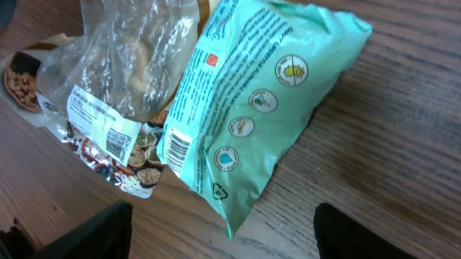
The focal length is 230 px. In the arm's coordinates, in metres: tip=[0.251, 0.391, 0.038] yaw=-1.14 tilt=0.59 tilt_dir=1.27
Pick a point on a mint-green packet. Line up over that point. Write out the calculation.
Mint-green packet: pixel (277, 47)
Where the gripper would land: (255, 192)
Gap right in the picture ~ 0.017 m
Gap up in the picture ~ 0.066 m
Picture right, in the arm's axes = (cos(yaw), sin(yaw)) = (cos(-1.14), sin(-1.14)) = (0.418, -0.909)
Picture up, in the arm's axes = (-sin(yaw), cos(yaw)) = (0.909, 0.418)
Move = gap right * picture right + gap up * picture up = 0.017 * (0.418, -0.909) + 0.066 * (0.909, 0.418) = (0.067, 0.012) m
New position = tip + move = (0.251, 0.391) + (0.067, 0.012) = (0.318, 0.403) m
Length of the move = sqrt(0.067**2 + 0.012**2) = 0.068 m
Lined up before moving (within 0.02 m)? 0.068 >= 0.02, so no
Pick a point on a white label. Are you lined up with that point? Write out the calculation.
White label: pixel (108, 129)
Where the gripper would land: (255, 192)
Gap right in the picture ~ -0.091 m
Gap up in the picture ~ 0.031 m
Picture right, in the arm's axes = (cos(yaw), sin(yaw)) = (cos(-1.14), sin(-1.14)) = (0.418, -0.909)
Picture up, in the arm's axes = (-sin(yaw), cos(yaw)) = (0.909, 0.418)
Move = gap right * picture right + gap up * picture up = -0.091 * (0.418, -0.909) + 0.031 * (0.909, 0.418) = (-0.010, 0.096) m
New position = tip + move = (0.251, 0.391) + (-0.010, 0.096) = (0.241, 0.487) m
Length of the move = sqrt((-0.010)**2 + 0.096**2) = 0.097 m
Lined up (within 0.02 m)? 0.097 >= 0.02, so no
